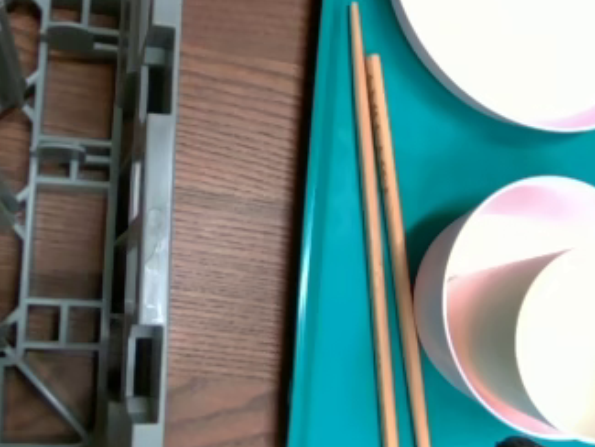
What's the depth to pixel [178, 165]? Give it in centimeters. 28.8 cm.
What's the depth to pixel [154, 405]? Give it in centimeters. 17.2 cm.
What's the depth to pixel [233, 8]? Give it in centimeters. 30.9 cm.
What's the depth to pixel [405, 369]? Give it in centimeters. 31.3 cm.
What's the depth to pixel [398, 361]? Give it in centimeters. 31.3 cm.
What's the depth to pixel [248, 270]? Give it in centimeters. 29.3 cm.
